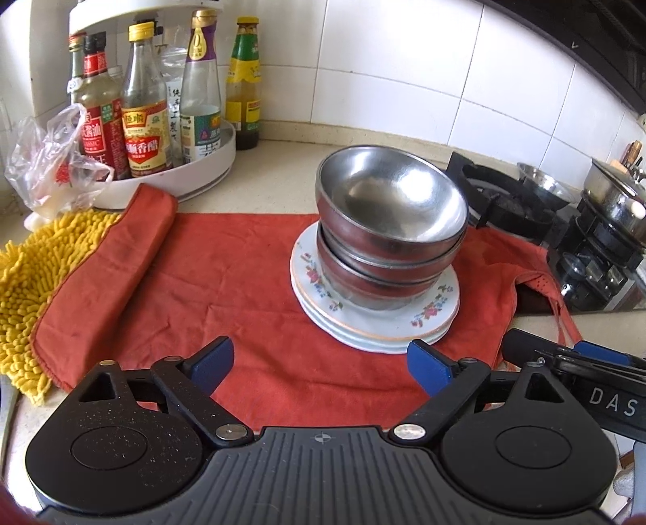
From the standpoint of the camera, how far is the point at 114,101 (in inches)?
10.59

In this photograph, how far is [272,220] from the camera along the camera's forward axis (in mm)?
387

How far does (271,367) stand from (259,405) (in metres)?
0.04

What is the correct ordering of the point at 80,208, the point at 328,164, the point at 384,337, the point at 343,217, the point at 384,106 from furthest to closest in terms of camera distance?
the point at 384,106, the point at 80,208, the point at 384,337, the point at 328,164, the point at 343,217

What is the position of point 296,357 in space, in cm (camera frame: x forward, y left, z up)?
(25.3, 2.3, -7.0)

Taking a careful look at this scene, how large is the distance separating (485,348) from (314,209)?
0.29 metres

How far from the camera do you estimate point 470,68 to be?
49.7 centimetres

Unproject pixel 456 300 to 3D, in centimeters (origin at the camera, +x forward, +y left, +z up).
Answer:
(28.0, -13.2, -2.5)

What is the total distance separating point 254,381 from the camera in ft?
0.76

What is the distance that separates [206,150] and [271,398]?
0.35m

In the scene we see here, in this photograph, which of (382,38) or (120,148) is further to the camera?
(382,38)

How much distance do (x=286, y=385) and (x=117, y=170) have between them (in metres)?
0.36

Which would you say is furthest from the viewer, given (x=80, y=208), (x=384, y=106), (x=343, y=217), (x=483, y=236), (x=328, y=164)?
(x=384, y=106)

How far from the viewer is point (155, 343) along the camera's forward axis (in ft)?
0.79

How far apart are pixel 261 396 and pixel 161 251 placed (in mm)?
211

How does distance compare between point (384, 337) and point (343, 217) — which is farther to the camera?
point (384, 337)

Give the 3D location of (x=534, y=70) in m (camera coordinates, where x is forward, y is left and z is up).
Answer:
(0.473, -0.515, 0.496)

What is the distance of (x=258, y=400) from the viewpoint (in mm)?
221

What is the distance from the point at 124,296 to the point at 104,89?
0.875 ft

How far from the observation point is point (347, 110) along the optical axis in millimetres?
578

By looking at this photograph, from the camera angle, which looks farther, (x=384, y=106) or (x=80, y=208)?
(x=384, y=106)

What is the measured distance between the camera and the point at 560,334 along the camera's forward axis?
0.30 m

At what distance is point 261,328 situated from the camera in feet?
0.88
